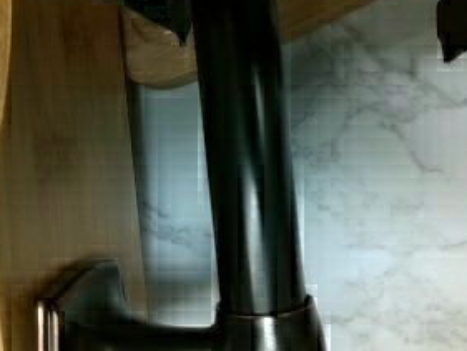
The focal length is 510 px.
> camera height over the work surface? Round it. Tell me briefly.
The camera is at 8 inches.
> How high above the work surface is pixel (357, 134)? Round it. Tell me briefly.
It's 0 inches up.
